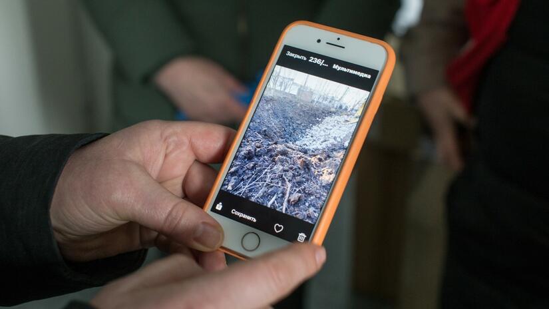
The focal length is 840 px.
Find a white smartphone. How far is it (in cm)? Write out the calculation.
Location: (300, 139)
Edge pixels: (240, 257), (352, 33)
Size in pixels = √((352 - 240)² + (257 - 33)²) = 250 px
Real size ≈ 13.7 cm
Depth = focal length · real size / size in pixels = 840 · 13.7 / 250 = 46.0 cm
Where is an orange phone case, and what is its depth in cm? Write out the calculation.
Location: (351, 148)
Edge pixels: (243, 258), (367, 36)
Size in pixels = √((367 - 243)² + (258 - 36)²) = 254 px
Real size ≈ 13.6 cm
Depth = focal length · real size / size in pixels = 840 · 13.6 / 254 = 45.0 cm
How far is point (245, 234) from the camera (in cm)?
45.2
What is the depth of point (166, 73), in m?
0.660
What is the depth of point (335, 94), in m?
0.463
